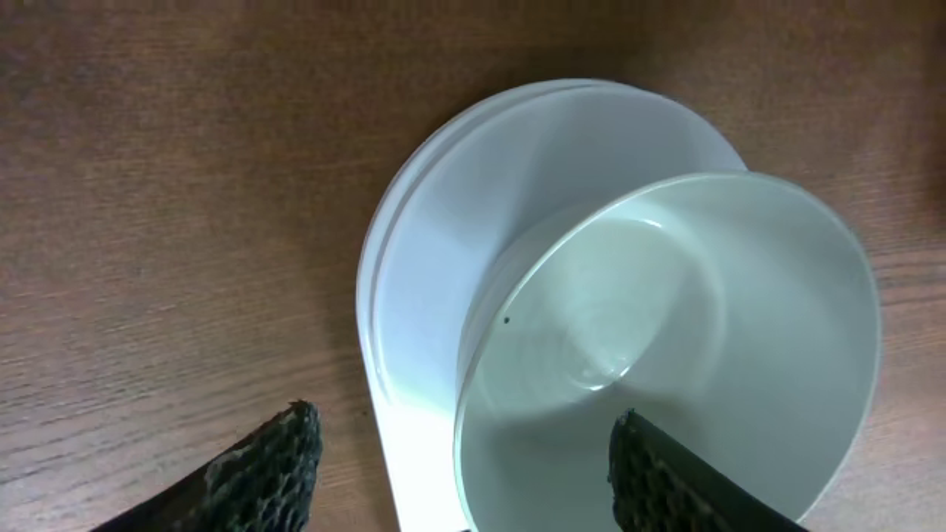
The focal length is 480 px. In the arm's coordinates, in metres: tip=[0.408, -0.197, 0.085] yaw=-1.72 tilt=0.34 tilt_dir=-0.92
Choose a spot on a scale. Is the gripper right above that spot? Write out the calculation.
Scale: pixel (429, 266)
Where the gripper would land: (460, 415)
Offset right in the image ≈ 0.000 m
Offset up in the image ≈ 0.023 m
Image right, in the arm's axes = (cos(yaw), sin(yaw)) = (cos(-1.72), sin(-1.72)) = (-0.149, -0.989)
Image up, in the arm's axes = (-sin(yaw), cos(yaw)) = (0.989, -0.149)
Move = offset right × image right + offset up × image up = 0.000 × (-0.149, -0.989) + 0.023 × (0.989, -0.149) = (0.023, -0.003) m
Target = tip + move = (0.408, -0.197) + (0.023, -0.003) = (0.431, -0.200) m
Distance to move = √(0.023² + (-0.003)²) = 0.023 m
Lined up (within 0.02 m)? 0.023 ≥ 0.02, so no
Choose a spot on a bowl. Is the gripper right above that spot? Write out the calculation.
Bowl: pixel (667, 309)
Where the gripper would land: (460, 415)
Offset right in the image ≈ 0.080 m
Offset up in the image ≈ 0.006 m
Image right, in the arm's axes = (cos(yaw), sin(yaw)) = (cos(-1.72), sin(-1.72)) = (-0.149, -0.989)
Image up, in the arm's axes = (-sin(yaw), cos(yaw)) = (0.989, -0.149)
Move = offset right × image right + offset up × image up = 0.080 × (-0.149, -0.989) + 0.006 × (0.989, -0.149) = (-0.006, -0.080) m
Target = tip + move = (0.408, -0.197) + (-0.006, -0.080) = (0.402, -0.277) m
Distance to move = √((-0.006)² + (-0.080)²) = 0.080 m
Lined up (within 0.02 m)? 0.080 ≥ 0.02, so no
